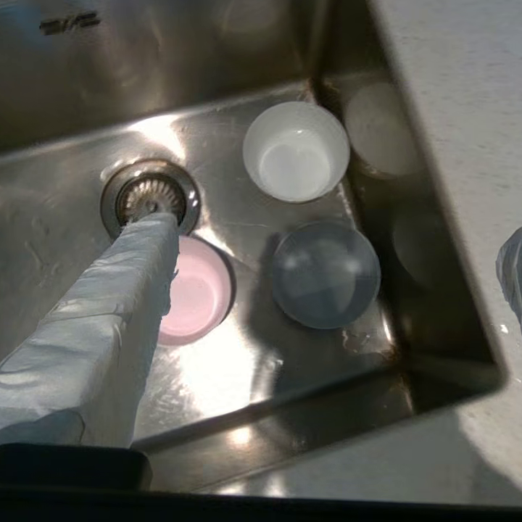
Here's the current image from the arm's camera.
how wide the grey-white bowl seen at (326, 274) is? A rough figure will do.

It measures about 5 inches.

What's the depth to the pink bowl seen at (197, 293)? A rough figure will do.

The depth is 23 inches.

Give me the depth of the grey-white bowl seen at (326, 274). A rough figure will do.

Roughly 23 inches from the viewpoint.

